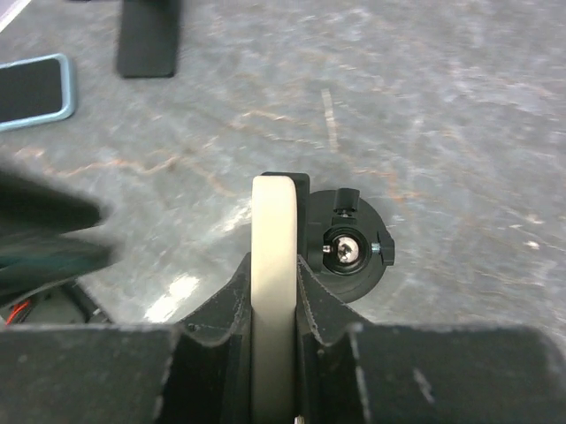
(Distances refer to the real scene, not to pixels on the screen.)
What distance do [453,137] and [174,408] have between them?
373mm

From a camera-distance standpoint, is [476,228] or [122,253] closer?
[476,228]

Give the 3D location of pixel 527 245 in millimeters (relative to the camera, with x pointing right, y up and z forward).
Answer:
(236, -31, 328)

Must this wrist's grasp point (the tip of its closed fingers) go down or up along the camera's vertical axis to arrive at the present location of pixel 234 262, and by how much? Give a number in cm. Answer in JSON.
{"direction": "down", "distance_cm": 3.1}

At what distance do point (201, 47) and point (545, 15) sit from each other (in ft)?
1.184

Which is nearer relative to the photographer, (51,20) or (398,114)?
(398,114)

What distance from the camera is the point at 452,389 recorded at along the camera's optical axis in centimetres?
3.0

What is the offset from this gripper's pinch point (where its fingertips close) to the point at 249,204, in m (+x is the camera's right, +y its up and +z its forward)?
(-0.031, 0.029, 0.212)

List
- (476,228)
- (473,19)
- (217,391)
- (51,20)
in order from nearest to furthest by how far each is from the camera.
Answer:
(217,391) < (476,228) < (473,19) < (51,20)

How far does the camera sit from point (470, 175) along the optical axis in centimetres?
34.1

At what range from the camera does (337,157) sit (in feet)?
1.170

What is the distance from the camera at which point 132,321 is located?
36.1 cm

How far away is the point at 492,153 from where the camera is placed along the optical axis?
0.341 m

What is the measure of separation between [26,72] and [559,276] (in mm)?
603

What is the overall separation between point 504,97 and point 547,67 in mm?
52

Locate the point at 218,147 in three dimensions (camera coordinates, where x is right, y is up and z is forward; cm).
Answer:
(-6.7, 7.0, 37.2)

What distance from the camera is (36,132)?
0.398 meters

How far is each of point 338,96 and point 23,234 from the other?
308mm

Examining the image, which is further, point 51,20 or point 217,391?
point 51,20

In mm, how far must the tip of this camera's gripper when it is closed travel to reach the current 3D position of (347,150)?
235

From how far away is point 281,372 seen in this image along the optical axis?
90 mm

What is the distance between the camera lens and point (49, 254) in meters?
0.113

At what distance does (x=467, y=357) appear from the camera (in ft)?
0.104

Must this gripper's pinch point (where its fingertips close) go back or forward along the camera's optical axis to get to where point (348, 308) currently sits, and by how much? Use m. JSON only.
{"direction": "back", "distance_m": 0.062}

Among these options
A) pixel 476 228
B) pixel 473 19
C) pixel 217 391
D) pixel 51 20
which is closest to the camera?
pixel 217 391

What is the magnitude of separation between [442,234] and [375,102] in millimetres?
151

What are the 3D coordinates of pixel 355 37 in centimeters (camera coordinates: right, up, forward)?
(8.0, 18.8, 36.8)
